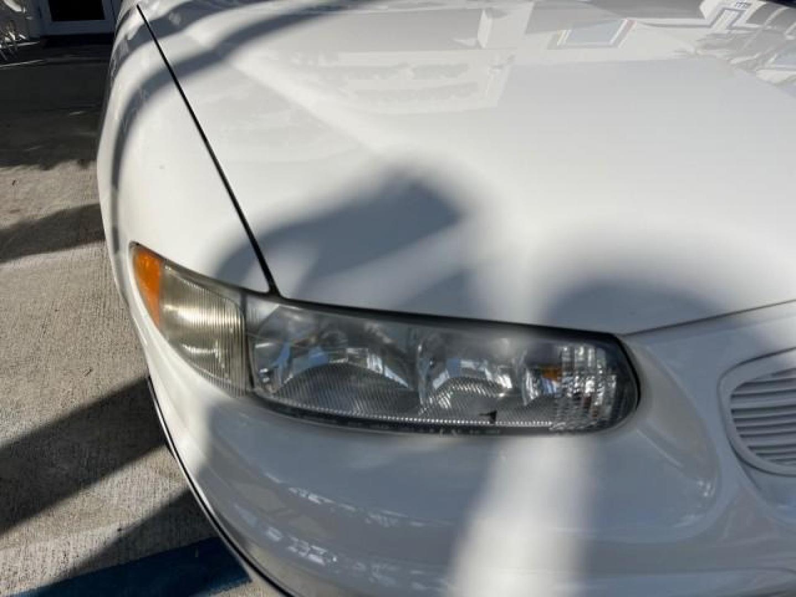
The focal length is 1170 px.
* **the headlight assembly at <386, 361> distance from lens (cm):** 139.4
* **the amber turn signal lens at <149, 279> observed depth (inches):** 60.8
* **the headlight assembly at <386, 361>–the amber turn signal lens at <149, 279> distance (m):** 0.361
